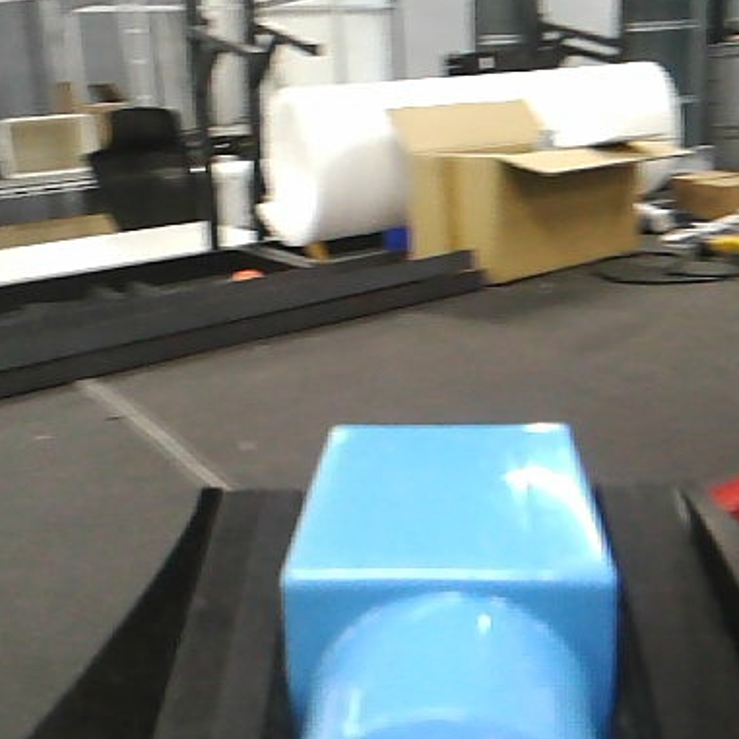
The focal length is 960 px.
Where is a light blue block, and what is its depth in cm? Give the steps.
Location: (450, 575)
Endpoints: (286, 609), (615, 607)
Size in pixels = √((615 − 286)² + (609 − 607)²) = 329 px
Actual size ≈ 3.1 cm
Depth = focal length × actual size ÷ size in pixels = 960 × 3.1 ÷ 329 = 9.0 cm
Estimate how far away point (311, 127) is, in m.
2.01
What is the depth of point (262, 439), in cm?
115.6
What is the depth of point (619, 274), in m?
1.86
